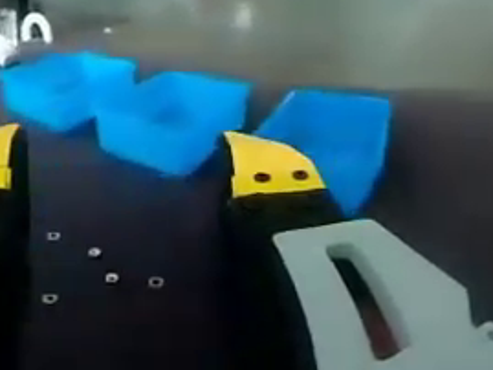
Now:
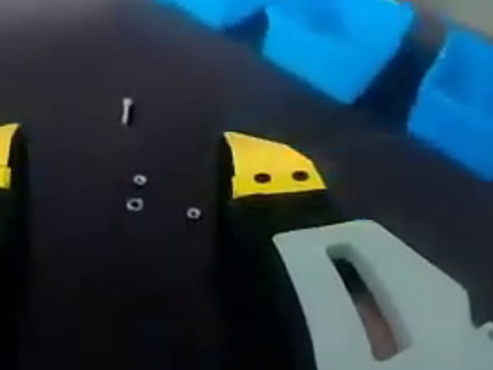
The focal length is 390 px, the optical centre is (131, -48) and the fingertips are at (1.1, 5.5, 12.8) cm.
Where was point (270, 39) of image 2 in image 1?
[102, 134]
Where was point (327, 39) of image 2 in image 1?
[163, 124]
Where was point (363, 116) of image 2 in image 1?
[204, 185]
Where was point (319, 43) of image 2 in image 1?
[155, 129]
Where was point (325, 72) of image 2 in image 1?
[162, 153]
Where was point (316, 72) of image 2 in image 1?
[152, 155]
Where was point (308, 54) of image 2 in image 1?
[144, 140]
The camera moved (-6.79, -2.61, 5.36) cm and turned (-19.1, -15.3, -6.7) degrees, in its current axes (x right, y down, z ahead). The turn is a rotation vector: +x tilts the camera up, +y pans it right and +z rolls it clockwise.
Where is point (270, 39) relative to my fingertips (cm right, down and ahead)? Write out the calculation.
Same point in image 1: (102, 134)
Lens distortion: too large to triangulate
Depth by eye: about 35.1 cm
Right of the camera: about 13.3 cm
Down from the camera: about 8.3 cm
Offset = (right, down, depth) - fingertips = (13.3, 8.3, 35.1) - (1.1, 5.5, 12.8) = (12.2, 2.8, 22.3) cm
Between the fingers? no
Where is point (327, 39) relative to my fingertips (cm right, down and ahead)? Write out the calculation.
Same point in image 1: (163, 124)
Lens distortion: too large to triangulate
Depth by eye: about 29.8 cm
Right of the camera: about 16.7 cm
Down from the camera: about 7.4 cm
Offset = (right, down, depth) - fingertips = (16.7, 7.4, 29.8) - (1.1, 5.5, 12.8) = (15.6, 1.9, 17.0) cm
Between the fingers? no
